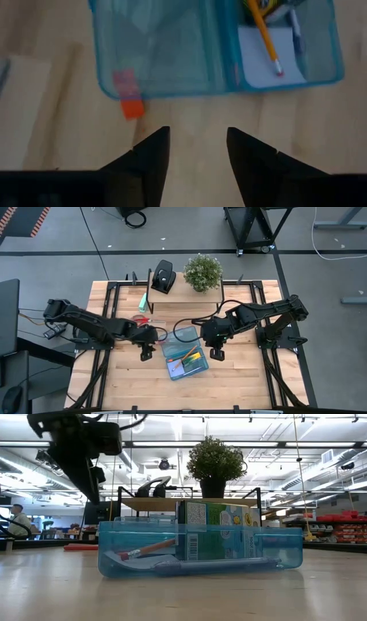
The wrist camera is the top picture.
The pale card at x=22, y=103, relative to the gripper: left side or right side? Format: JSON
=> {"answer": "left"}
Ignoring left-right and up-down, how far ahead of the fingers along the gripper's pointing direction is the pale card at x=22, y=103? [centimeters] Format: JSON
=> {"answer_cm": 6.6}
